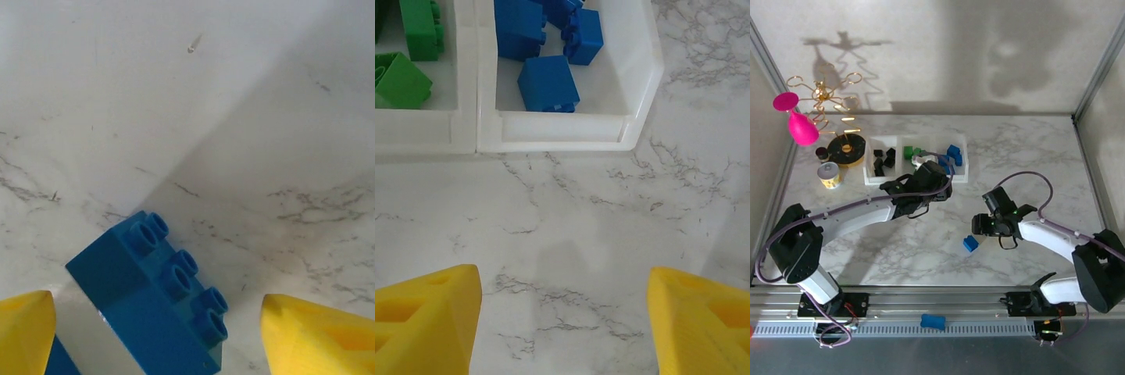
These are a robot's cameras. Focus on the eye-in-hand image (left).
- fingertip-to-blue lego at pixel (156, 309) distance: 0.5 inches
